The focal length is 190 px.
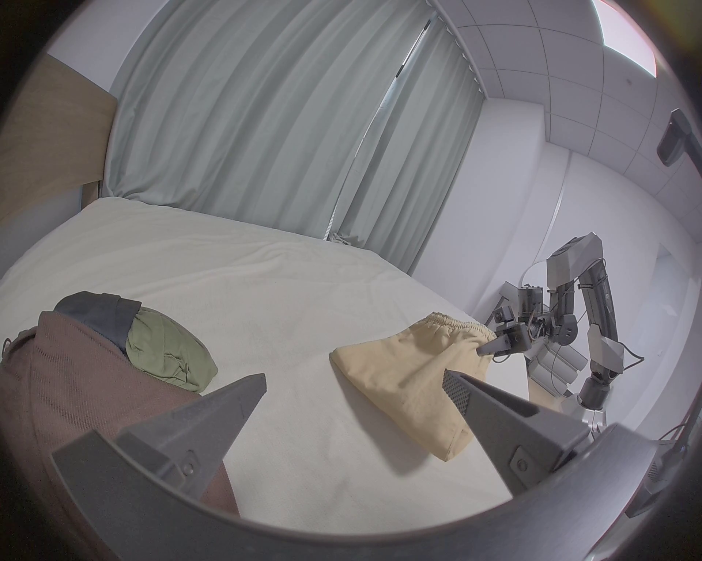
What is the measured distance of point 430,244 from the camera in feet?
7.213

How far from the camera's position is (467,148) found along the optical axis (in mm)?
1787

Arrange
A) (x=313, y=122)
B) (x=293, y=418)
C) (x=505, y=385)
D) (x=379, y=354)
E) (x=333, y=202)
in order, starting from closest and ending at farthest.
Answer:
1. (x=293, y=418)
2. (x=379, y=354)
3. (x=505, y=385)
4. (x=313, y=122)
5. (x=333, y=202)

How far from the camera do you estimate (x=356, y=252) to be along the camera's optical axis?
4.804ft

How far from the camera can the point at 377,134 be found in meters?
1.153

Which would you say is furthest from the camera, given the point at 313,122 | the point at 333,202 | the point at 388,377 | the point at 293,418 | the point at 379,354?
the point at 333,202

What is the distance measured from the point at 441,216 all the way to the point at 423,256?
0.538 metres

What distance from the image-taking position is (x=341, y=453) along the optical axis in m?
0.188

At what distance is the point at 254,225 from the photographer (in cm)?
99.6

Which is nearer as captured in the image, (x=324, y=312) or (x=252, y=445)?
(x=252, y=445)

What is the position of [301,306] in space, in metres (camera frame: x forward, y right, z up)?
(0.460, -0.121, -0.063)

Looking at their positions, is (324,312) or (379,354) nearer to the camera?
(379,354)

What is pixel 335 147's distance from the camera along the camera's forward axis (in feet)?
3.523

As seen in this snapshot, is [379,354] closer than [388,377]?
No

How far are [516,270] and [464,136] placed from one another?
172.2 centimetres

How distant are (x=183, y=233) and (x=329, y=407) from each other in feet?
2.296

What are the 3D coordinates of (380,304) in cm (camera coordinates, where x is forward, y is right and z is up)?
(68.2, 10.7, -8.3)

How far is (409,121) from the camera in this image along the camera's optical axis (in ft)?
3.931

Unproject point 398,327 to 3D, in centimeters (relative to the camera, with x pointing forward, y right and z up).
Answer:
(56.2, 14.5, -14.1)

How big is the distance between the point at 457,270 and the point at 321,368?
7.199 feet

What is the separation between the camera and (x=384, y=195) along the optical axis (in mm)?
1512

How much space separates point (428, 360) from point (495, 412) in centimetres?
26.7

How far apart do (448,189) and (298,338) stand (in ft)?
7.839
